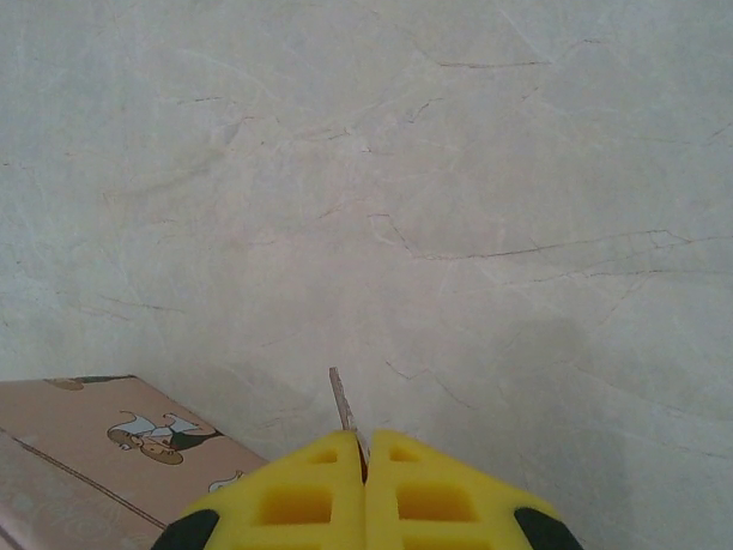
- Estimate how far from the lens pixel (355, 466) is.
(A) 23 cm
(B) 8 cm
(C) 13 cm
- (B)
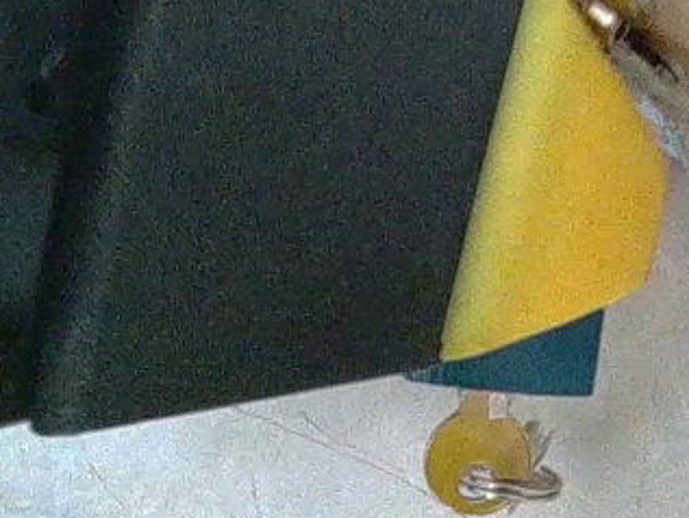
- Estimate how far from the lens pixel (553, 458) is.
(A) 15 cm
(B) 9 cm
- (A)
